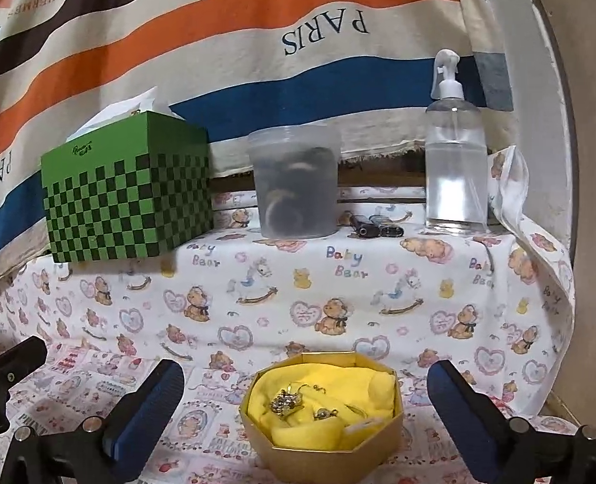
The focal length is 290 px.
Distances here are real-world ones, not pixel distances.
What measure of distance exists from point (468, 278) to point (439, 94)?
0.719 ft

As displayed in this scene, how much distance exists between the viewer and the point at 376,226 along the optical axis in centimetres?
27.1

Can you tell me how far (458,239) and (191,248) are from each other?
253 mm

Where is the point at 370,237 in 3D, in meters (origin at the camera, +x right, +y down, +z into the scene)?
(0.068, -0.005, 0.269)

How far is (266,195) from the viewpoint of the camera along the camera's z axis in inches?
10.93

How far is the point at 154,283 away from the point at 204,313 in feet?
0.208

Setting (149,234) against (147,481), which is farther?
(149,234)

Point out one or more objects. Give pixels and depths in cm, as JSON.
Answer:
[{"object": "octagonal box", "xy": [323, 437], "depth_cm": 15.2}, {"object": "frosted plastic tub", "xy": [294, 182], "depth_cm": 26.6}]

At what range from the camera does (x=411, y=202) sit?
14.14 inches

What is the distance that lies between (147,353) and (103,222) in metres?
0.164

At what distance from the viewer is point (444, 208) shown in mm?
289

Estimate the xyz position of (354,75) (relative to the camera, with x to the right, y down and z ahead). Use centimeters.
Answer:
(6.1, -18.9, 28.6)

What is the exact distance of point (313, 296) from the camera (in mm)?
260

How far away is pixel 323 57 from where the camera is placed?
0.289m

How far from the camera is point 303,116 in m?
0.333

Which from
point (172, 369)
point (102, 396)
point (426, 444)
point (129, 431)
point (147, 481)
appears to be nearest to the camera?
point (129, 431)

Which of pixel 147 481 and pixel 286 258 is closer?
pixel 147 481

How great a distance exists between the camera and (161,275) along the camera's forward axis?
0.273 m
